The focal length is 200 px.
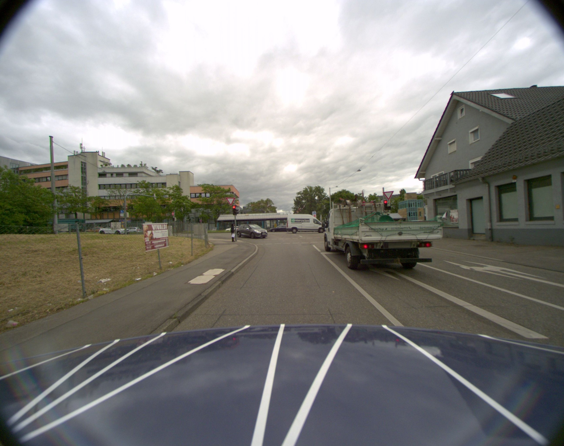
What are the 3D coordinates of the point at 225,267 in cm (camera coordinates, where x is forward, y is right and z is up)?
(740, -216, -157)

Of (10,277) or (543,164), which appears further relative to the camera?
(543,164)

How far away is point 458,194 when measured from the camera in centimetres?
1250

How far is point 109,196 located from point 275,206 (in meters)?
48.3

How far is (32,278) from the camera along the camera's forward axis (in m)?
5.29

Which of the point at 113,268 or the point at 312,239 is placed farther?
the point at 312,239

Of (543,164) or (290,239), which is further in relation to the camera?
(290,239)

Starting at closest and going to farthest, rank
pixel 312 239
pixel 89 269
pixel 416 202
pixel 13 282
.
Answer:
pixel 13 282
pixel 89 269
pixel 312 239
pixel 416 202

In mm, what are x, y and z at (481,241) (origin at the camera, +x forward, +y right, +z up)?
(11324, 11344, -945)

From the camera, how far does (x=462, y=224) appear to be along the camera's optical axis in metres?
12.3

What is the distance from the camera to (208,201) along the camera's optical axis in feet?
183

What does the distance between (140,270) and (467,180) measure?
17.2 meters

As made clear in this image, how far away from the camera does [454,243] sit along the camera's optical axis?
12.4 m

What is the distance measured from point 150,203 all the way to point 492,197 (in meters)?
43.5

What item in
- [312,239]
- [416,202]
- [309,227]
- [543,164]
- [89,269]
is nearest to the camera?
[89,269]

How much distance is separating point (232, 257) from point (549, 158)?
46.0 feet

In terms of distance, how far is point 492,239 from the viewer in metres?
10.5

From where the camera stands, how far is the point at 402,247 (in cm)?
510

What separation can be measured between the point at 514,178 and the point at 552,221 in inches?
91.6

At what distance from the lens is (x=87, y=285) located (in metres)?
5.21

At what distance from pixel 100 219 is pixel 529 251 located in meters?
73.8

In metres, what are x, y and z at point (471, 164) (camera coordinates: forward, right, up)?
(16.04, 15.27, 4.89)

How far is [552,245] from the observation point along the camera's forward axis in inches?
318
